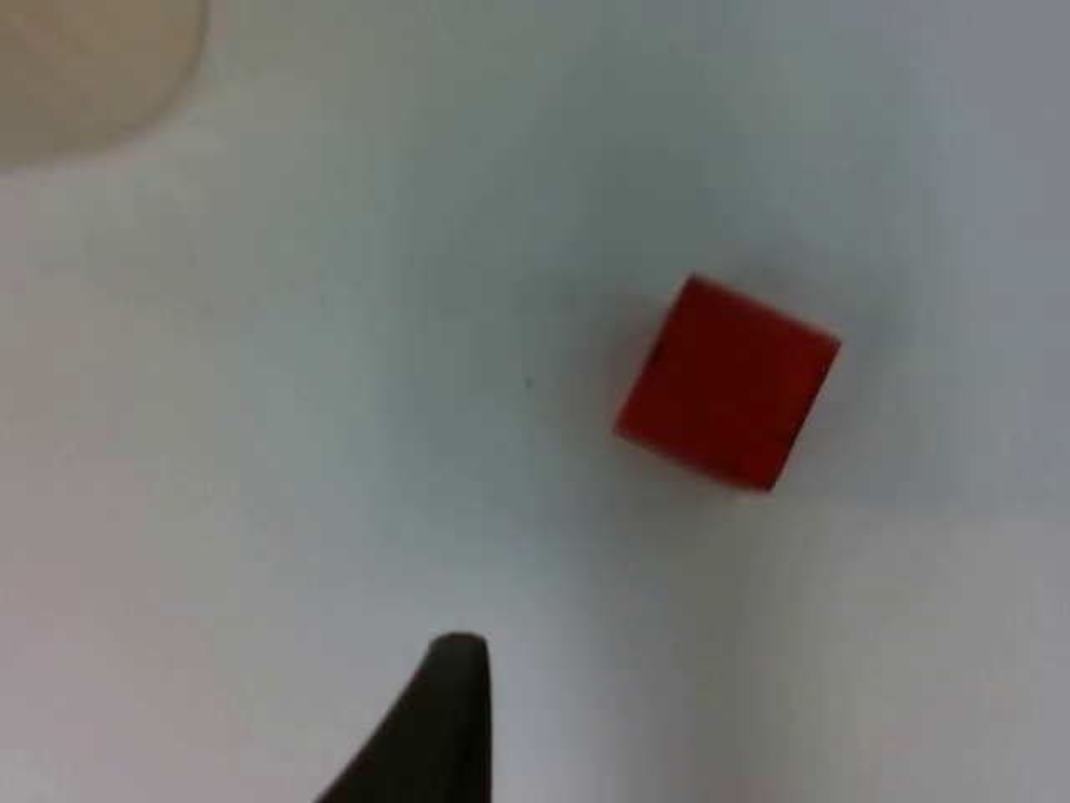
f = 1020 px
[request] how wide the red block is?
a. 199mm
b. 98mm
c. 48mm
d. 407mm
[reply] c.
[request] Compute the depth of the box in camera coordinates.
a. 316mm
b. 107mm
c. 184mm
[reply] a.
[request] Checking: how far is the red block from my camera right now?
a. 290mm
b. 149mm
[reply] a.
